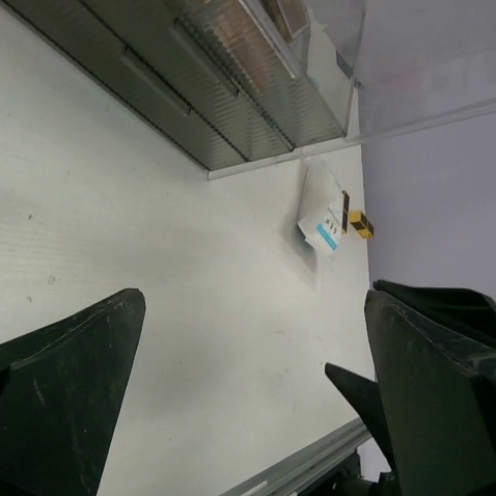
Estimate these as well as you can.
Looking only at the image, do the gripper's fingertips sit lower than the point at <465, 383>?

no

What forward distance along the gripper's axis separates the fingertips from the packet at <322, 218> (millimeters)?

317 mm

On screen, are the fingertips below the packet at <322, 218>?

yes

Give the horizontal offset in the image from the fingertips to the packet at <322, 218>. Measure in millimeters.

right 80 mm

